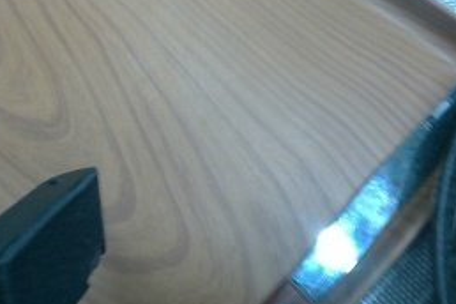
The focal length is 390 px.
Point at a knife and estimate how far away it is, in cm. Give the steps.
Location: (347, 237)
Endpoints: (332, 224), (366, 255)
Apparent size = sqrt((366 - 332)**2 + (255 - 224)**2) = 46 px
True size ~ 1.6 cm
Distance = focal length * true size / apparent size = 390 * 1.6 / 46 = 13.6 cm
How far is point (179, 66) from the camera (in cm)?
16.3
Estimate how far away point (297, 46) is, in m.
0.163
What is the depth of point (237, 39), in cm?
16.5
